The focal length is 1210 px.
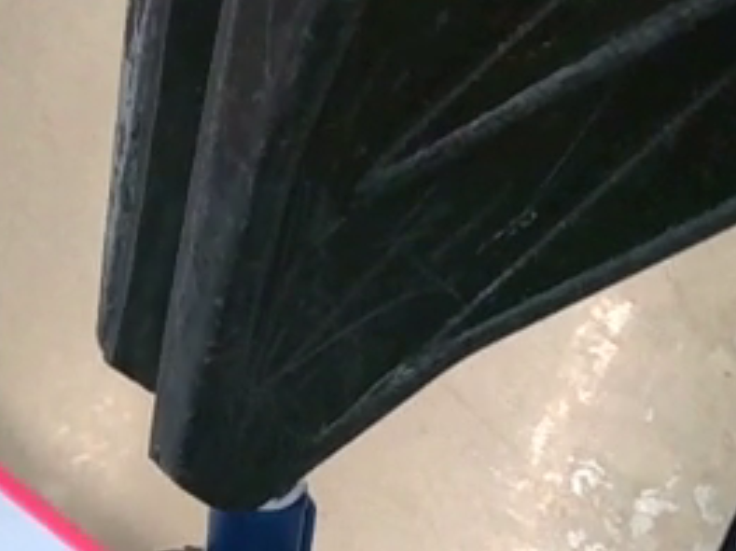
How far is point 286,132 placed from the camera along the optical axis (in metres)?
0.09

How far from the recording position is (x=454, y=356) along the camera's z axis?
113 millimetres

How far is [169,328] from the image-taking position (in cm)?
10.7

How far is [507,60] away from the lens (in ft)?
0.32

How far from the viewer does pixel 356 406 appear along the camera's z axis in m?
0.11

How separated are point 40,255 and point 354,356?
0.29 m

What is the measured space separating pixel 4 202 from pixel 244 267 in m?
0.30

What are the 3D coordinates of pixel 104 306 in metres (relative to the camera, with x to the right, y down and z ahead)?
(-0.026, 0.003, 0.117)

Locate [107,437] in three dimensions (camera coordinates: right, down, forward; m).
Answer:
(-0.082, 0.051, 0.370)

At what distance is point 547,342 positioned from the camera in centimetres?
40.5

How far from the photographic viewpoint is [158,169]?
104mm

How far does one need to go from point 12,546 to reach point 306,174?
0.856ft

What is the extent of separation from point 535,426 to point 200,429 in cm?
30.3

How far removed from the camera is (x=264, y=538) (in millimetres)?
132

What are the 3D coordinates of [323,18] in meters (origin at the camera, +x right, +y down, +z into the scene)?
(-0.003, -0.018, 0.085)

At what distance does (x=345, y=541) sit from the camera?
1.243 feet

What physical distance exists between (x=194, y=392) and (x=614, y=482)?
0.32 metres
